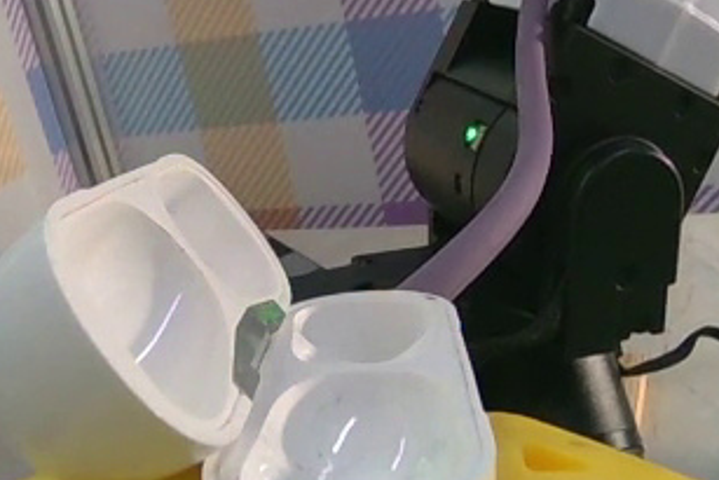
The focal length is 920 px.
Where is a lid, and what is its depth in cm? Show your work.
Location: (162, 263)
Opposite edges: (103, 184), (250, 389)
Apparent size = √((250 - 103)² + (389 - 184)²) = 252 px
Real size ≈ 2.1 cm
Depth = focal length × real size / apparent size = 920 × 2.1 / 252 = 7.7 cm
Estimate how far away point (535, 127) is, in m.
0.220
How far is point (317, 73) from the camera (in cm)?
85.0
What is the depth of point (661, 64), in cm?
23.2
